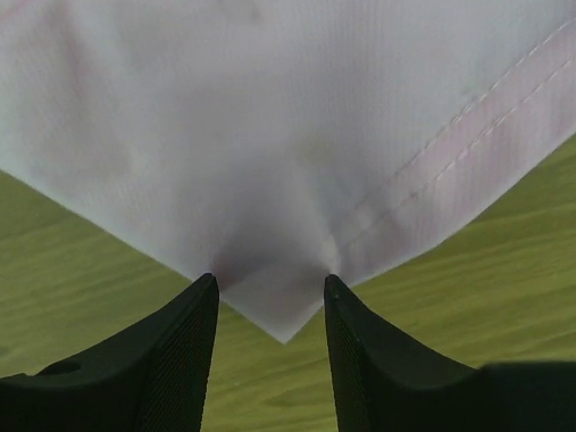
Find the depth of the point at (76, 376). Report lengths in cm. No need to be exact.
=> 6 centimetres
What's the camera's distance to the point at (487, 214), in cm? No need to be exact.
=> 14 centimetres
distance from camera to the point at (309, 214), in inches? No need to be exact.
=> 6 inches
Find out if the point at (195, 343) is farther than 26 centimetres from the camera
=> no
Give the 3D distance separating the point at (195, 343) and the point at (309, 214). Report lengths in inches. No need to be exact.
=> 2 inches
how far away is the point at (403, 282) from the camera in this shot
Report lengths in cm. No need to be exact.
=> 16 centimetres
